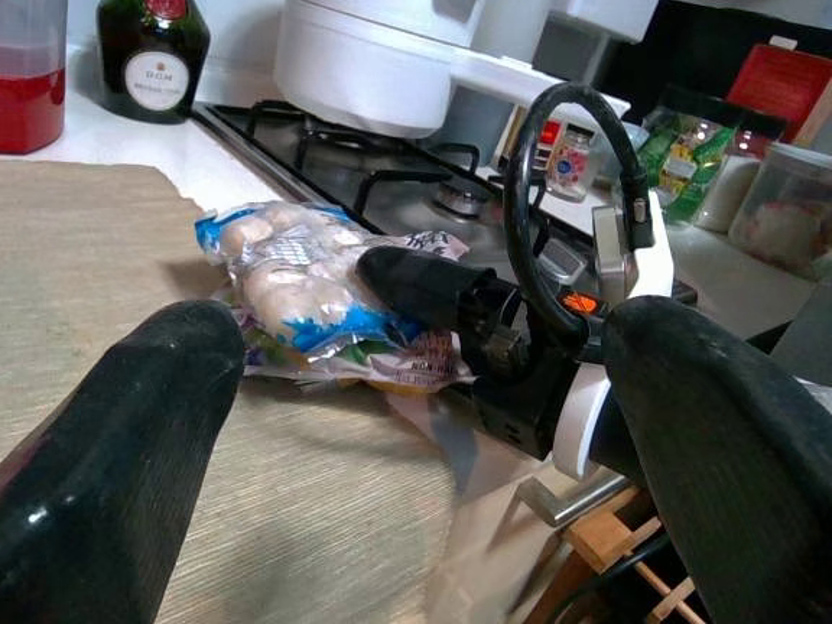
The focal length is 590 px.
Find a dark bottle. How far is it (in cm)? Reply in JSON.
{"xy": [153, 32], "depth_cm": 51.4}
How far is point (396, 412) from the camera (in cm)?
25.3
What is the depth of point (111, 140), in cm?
48.3
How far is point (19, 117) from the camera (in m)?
0.395
